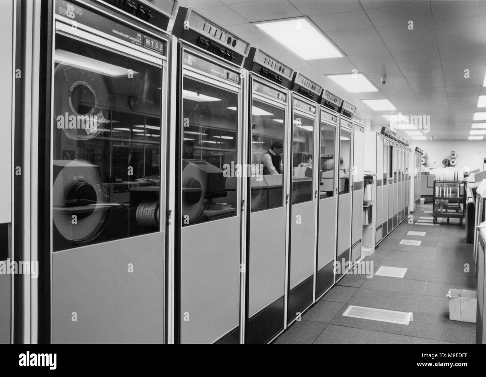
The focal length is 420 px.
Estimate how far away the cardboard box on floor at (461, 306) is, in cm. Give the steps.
Edge pixels: (461, 289), (461, 322)
Physical size ≈ 29.7 cm
Size in pixels = 322 − 289 = 33 px
Depth = focal length × physical size ÷ size in pixels = 420 × 29.7 ÷ 33 = 378.0 cm
